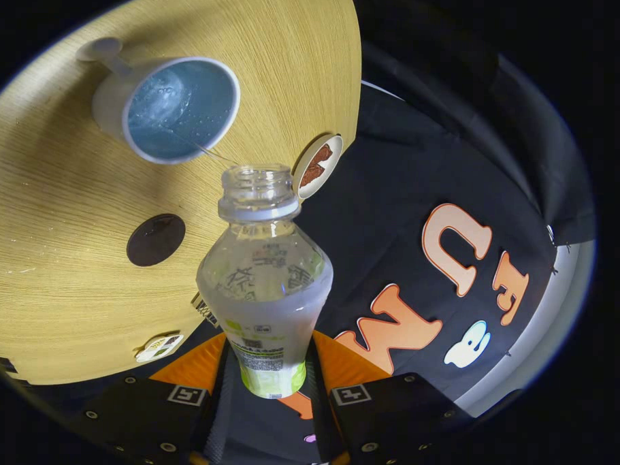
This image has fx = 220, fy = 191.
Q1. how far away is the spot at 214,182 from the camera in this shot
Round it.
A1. Estimated at 33 centimeters.

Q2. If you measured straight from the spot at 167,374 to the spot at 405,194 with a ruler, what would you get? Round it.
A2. roughly 83 centimeters

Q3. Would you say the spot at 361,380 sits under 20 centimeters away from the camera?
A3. yes

